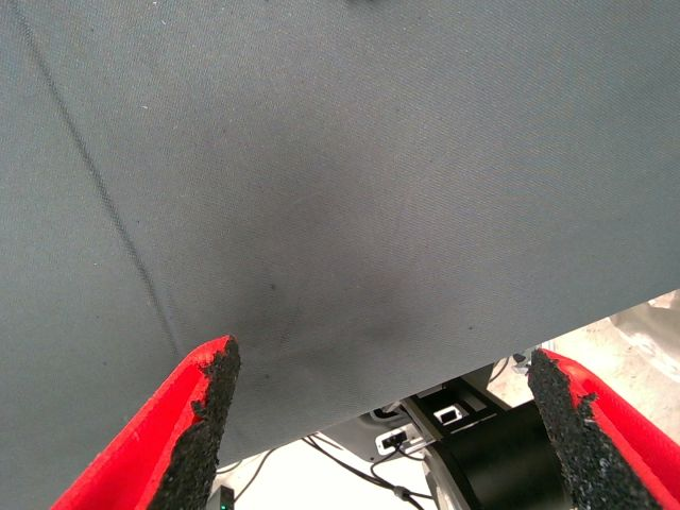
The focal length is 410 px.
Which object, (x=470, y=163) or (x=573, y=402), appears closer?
(x=573, y=402)

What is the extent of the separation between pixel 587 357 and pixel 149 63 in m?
1.279

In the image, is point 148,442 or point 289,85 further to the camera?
point 289,85

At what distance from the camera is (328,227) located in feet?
0.597

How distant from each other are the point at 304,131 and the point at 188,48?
51 mm

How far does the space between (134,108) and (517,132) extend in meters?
0.163

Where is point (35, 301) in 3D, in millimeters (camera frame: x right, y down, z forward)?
(-123, 17, 161)

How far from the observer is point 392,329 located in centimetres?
20.4

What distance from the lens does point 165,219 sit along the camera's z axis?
164mm

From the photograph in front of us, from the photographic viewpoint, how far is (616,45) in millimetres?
190

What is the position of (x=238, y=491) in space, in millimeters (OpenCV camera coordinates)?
(-280, 599, 1057)

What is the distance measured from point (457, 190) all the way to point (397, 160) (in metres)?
0.033

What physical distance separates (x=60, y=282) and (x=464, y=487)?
0.419 metres

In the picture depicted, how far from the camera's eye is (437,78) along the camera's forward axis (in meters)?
0.175

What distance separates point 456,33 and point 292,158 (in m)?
0.086

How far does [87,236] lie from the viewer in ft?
0.521

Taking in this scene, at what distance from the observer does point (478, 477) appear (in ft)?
1.404

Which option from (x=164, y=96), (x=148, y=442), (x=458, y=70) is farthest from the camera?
(x=458, y=70)

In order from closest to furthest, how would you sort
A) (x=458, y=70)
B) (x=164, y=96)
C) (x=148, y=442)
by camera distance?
1. (x=148, y=442)
2. (x=164, y=96)
3. (x=458, y=70)

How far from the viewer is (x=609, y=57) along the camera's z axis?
19.1cm

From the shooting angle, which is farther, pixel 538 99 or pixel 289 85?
pixel 538 99

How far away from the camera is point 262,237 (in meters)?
0.176

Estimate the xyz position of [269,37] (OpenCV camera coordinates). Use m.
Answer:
(-0.029, -0.084, 0.155)
